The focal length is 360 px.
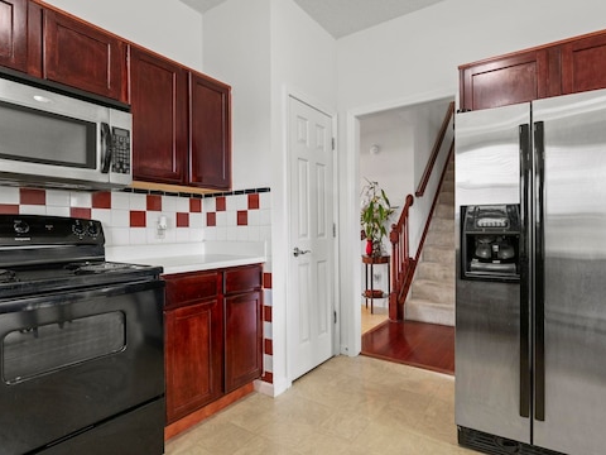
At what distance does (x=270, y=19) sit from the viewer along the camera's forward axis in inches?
95.6

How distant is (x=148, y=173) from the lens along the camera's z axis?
2115mm

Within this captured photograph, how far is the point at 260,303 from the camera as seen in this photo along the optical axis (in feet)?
7.98

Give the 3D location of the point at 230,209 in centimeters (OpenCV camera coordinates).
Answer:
(-52, -13, 262)

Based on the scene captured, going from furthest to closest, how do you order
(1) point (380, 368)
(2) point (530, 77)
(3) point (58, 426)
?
(1) point (380, 368) → (2) point (530, 77) → (3) point (58, 426)

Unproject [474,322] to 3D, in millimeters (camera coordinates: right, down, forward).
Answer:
(847, 471, 1734)

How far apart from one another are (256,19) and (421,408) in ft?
9.09

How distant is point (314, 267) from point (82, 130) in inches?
68.5

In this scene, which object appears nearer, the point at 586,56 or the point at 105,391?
the point at 105,391

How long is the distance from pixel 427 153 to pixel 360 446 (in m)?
4.36

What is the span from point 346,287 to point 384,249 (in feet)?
6.86

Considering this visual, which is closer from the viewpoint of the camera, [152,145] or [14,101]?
[14,101]

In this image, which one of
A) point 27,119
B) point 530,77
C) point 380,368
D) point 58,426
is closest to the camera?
point 58,426

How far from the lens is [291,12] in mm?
2620

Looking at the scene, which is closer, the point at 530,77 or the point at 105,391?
the point at 105,391

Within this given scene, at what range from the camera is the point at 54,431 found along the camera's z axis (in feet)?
4.41

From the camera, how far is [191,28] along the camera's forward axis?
109 inches

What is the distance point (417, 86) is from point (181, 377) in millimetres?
2545

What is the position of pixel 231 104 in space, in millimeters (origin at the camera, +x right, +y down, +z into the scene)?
(-512, -892, 2623)

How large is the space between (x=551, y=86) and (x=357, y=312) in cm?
212

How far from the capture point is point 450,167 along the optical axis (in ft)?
17.7

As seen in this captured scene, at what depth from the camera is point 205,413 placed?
2115 mm

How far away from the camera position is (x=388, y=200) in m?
5.06
